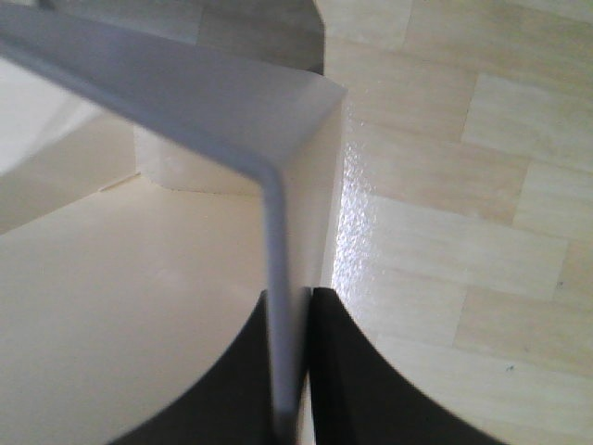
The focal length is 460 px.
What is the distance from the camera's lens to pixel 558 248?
845 mm

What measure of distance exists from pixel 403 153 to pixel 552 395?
542 millimetres

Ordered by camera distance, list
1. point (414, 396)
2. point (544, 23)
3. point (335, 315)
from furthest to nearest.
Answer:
1. point (544, 23)
2. point (335, 315)
3. point (414, 396)

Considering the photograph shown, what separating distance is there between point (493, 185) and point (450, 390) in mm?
389

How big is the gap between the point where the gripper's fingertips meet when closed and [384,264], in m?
0.738

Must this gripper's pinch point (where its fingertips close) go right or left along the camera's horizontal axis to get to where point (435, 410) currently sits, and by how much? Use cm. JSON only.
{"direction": "right", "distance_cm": 2.0}

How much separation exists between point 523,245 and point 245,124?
873 millimetres

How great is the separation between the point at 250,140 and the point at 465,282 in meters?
0.848

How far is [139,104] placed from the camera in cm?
7.3

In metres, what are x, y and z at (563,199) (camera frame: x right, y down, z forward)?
(0.479, -0.013, 0.836)

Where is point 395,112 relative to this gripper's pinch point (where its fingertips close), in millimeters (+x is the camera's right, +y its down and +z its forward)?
(172, -196, 689)

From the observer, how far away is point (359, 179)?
82.1cm

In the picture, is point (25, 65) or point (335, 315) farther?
point (335, 315)

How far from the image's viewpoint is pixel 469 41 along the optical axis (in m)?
0.799

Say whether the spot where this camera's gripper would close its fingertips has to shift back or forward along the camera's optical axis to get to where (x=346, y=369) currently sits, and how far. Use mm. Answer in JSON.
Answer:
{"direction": "back", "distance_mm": 41}

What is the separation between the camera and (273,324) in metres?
0.096

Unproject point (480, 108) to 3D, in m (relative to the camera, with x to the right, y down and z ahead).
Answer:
(0.321, -0.172, 0.813)

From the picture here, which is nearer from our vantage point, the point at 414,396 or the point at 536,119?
the point at 414,396

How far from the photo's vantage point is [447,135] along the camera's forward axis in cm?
81.7

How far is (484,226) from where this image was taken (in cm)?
83.7

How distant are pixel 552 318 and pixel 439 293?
0.217m

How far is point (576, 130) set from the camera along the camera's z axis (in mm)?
822

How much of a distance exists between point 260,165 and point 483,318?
2.910 feet

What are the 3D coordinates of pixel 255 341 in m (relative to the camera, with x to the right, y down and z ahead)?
(-0.008, 0.027, 0.092)

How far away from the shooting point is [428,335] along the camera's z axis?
0.855m

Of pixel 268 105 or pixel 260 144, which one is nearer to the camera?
pixel 260 144

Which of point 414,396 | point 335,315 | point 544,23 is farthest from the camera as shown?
point 544,23
